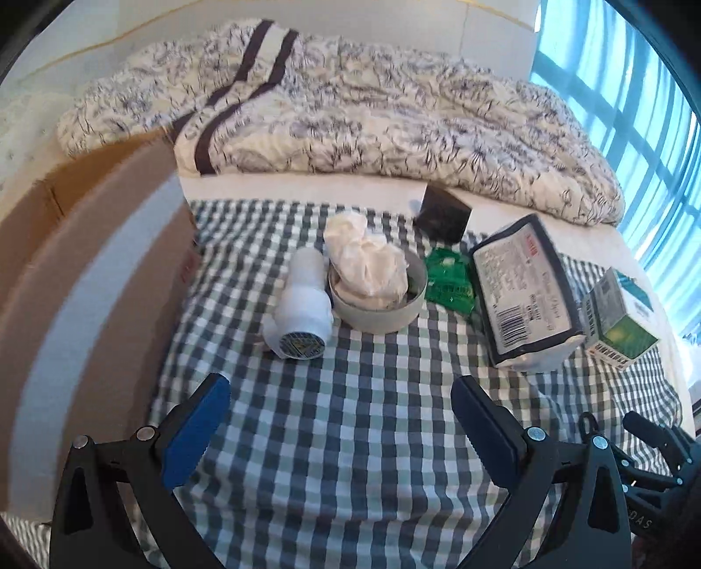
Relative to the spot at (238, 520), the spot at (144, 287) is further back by 2.8 centimetres.
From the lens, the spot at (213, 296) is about 22.7 centimetres away.
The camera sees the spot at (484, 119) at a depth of 42.5 centimetres.
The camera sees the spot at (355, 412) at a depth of 17.4 centimetres.
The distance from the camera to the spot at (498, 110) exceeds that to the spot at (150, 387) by 25.4 centimetres.
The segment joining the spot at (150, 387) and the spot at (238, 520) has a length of 11.4 centimetres.
